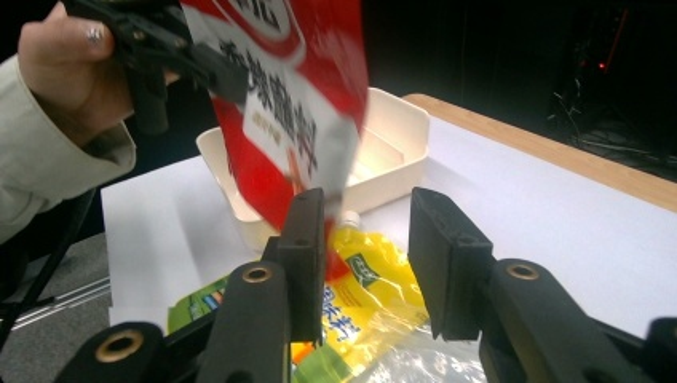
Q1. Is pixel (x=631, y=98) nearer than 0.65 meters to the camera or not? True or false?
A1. False

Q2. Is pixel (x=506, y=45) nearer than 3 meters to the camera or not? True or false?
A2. True

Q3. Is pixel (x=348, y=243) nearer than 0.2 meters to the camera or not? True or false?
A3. False

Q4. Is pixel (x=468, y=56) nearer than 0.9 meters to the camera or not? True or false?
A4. False

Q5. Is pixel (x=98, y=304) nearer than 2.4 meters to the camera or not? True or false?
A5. True

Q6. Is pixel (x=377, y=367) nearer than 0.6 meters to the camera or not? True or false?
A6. True

